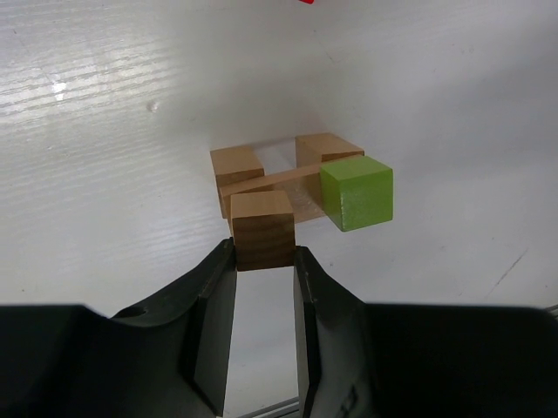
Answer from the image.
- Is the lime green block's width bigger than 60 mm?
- Nope.
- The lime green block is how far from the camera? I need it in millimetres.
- Approximately 144 mm.
